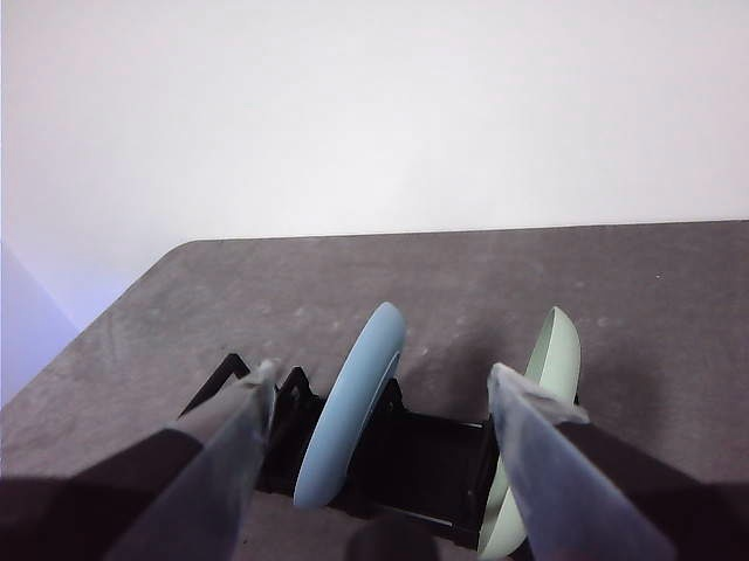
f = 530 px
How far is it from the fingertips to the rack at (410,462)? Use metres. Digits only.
0.427

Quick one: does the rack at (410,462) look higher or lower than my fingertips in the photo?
lower

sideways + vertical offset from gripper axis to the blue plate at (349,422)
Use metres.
left: 0.025, down: 0.174

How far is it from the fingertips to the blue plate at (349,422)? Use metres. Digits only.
0.280

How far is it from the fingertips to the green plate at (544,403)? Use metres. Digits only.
0.042

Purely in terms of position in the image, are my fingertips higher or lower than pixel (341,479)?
higher

